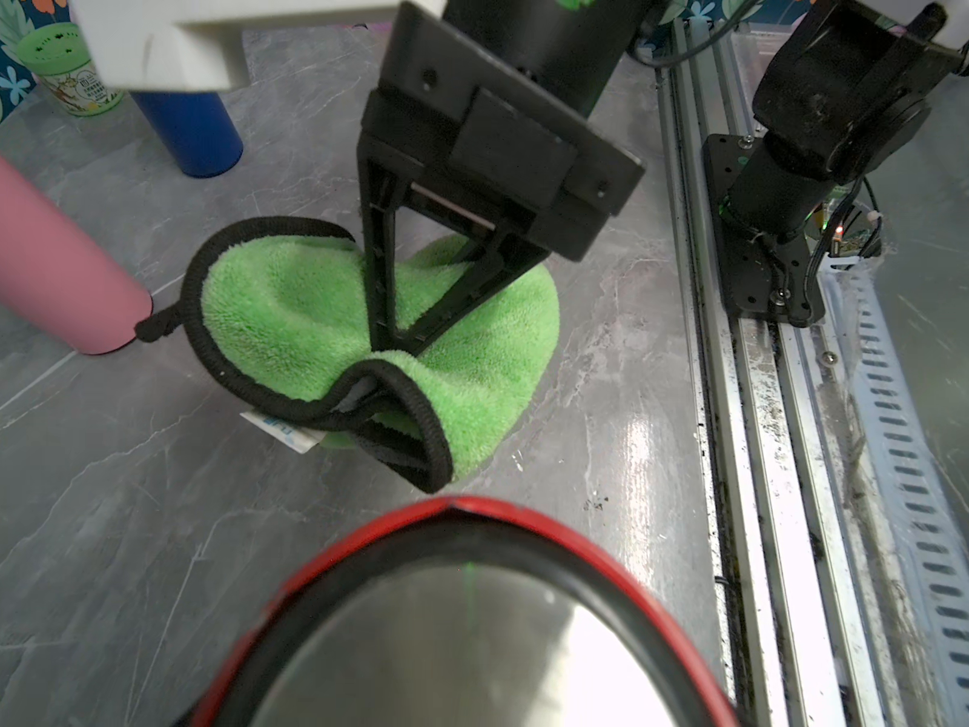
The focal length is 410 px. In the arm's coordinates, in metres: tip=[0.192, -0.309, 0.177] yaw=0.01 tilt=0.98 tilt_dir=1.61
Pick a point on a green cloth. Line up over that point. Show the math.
Green cloth: at (286, 314)
Where the gripper would land: (485, 604)
Offset right in the picture ~ -0.067 m
Offset up in the picture ~ 0.085 m
Picture right, in the arm's axes = (cos(yaw), sin(yaw)) = (cos(0.01), sin(0.01)) = (1.000, 0.010)
Picture up, in the arm's axes = (-sin(yaw), cos(yaw)) = (-0.010, 1.000)
Move = offset right * picture right + offset up * picture up = -0.067 * (1.000, 0.010) + 0.085 * (-0.010, 1.000) = (-0.068, 0.084) m
Target = tip + move = (0.192, -0.309) + (-0.068, 0.084) = (0.124, -0.225) m
Distance to move = sqrt((-0.068)**2 + 0.084**2) = 0.108 m
Lined up already (within 0.02 m)? 0.108 >= 0.02, so no
